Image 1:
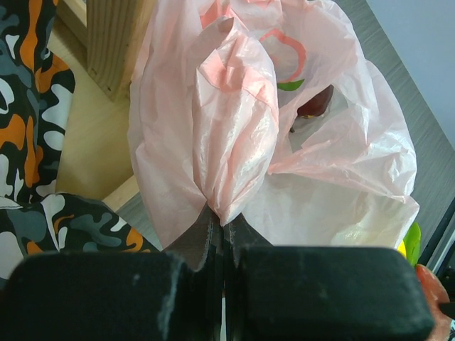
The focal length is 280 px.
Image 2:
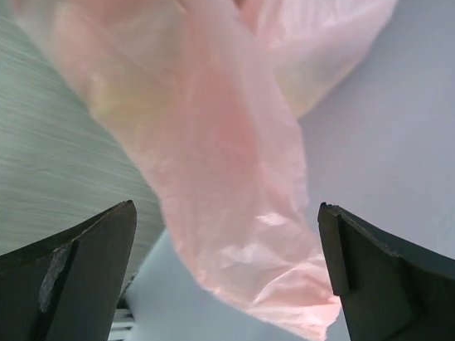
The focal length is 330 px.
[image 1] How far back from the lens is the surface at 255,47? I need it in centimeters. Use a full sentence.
The camera's distance to the surface at 255,47 comes out to 12.0 centimetres.

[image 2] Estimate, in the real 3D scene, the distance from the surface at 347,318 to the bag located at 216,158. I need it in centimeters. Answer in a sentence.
The direct distance between the surface at 347,318 and the bag located at 216,158 works out to 11.8 centimetres.

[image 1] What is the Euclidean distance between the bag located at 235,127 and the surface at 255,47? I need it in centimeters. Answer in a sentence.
Going straight from the bag located at 235,127 to the surface at 255,47 covers 3.9 centimetres.

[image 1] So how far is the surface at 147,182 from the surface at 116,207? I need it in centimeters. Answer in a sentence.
Measured point to point, the surface at 147,182 and the surface at 116,207 are 14.3 centimetres apart.

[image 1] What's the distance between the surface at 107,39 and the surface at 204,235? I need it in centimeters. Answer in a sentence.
As the crow flies, the surface at 107,39 to the surface at 204,235 is 20.3 centimetres.

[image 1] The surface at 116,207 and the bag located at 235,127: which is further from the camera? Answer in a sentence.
Of the surface at 116,207 and the bag located at 235,127, the more distant from the viewpoint is the surface at 116,207.

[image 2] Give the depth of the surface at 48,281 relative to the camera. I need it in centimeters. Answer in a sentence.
From the lens, the surface at 48,281 is about 7.6 centimetres away.

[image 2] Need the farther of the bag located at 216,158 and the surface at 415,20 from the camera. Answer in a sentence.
Depth comparison of the bag located at 216,158 and the surface at 415,20: the farther is the surface at 415,20.

